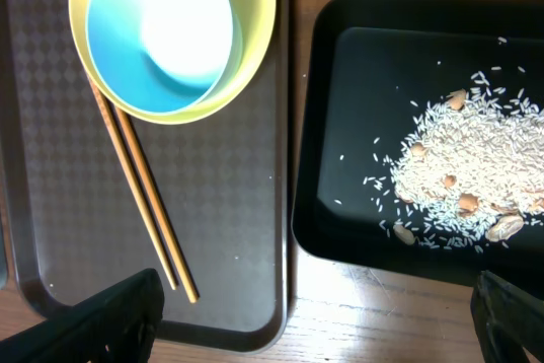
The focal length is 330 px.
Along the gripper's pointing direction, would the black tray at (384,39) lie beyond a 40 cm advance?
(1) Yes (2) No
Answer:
2
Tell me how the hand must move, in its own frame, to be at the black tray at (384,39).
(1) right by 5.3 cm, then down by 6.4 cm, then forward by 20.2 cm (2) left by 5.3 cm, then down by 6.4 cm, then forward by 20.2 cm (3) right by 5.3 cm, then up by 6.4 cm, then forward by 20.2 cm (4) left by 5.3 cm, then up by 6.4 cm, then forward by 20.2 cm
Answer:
3
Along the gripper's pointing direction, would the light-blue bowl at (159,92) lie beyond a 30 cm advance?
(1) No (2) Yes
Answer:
1
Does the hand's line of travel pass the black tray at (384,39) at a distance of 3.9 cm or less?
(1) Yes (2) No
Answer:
2
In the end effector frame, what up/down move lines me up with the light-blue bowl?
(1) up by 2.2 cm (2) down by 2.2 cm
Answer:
1
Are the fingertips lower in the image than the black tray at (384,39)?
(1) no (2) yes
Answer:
2
